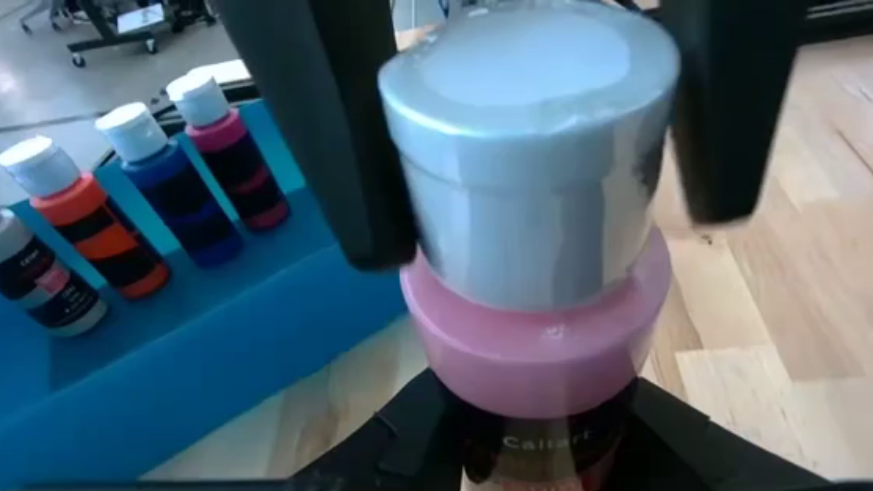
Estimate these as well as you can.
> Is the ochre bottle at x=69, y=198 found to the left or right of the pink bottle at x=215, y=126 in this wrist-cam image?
left
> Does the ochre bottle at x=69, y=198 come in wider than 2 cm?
yes
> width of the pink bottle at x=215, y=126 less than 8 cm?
yes
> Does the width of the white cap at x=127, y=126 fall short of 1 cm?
no
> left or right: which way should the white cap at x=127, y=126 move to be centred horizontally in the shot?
right
